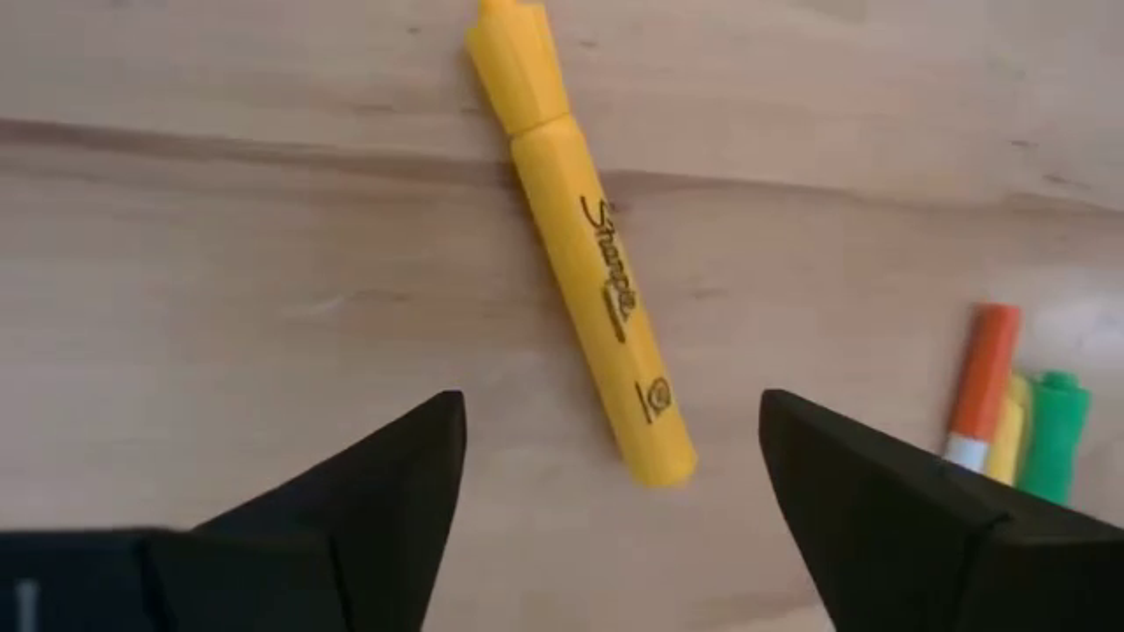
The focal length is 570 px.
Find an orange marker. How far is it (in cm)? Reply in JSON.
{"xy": [986, 376], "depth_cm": 19.2}
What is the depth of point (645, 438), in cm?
14.5
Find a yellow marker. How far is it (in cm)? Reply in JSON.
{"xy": [1005, 453], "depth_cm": 19.9}
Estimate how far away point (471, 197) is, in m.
0.137
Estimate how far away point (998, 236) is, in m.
0.196
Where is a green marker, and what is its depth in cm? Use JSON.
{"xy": [1059, 397], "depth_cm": 19.7}
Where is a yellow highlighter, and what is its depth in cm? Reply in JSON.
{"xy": [510, 35], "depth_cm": 11.9}
